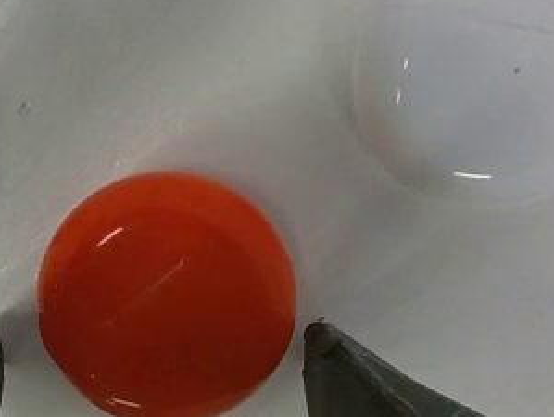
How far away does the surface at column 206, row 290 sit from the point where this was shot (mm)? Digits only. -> 133
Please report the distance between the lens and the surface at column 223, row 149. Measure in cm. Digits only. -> 14.5
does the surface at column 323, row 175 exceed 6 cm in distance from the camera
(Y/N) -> Y
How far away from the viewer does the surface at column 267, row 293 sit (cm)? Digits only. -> 13.6
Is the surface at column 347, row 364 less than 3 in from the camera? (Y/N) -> N
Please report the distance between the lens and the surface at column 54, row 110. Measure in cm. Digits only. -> 13.9
